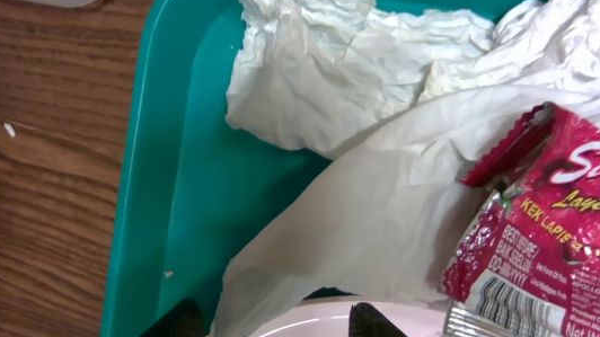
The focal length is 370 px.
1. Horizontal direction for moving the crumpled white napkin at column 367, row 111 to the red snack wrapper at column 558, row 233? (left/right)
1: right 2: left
1: right
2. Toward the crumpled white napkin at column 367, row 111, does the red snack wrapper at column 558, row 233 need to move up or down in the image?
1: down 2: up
2: up
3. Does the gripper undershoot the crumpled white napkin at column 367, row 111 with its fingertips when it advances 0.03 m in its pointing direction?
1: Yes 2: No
1: Yes
